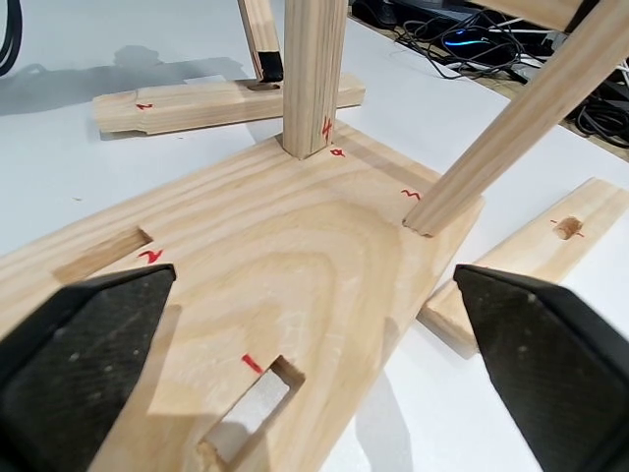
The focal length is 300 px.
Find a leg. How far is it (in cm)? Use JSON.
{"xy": [597, 46], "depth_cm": 9.4}
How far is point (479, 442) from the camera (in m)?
0.12
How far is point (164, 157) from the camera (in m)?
0.21
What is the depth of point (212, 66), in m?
0.32
